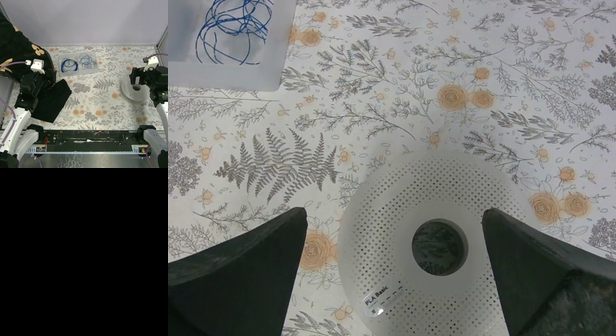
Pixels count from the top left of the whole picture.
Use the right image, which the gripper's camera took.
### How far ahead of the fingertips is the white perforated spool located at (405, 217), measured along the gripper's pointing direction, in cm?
Something like 9cm.

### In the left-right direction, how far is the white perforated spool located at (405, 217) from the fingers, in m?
0.01m right, approximately.

